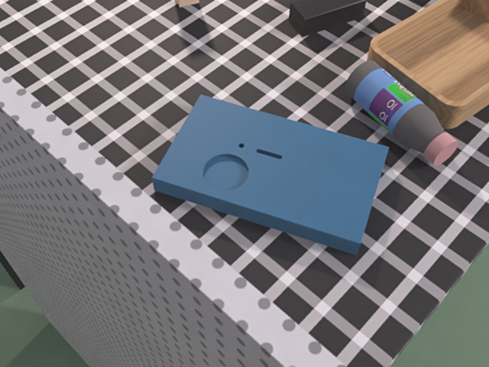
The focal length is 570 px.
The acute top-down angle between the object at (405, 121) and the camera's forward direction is 34°.
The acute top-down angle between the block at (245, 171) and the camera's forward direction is 70°.
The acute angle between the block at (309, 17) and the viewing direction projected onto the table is 64°.
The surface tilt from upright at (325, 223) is 90°.
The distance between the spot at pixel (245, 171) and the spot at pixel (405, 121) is 6 inches.
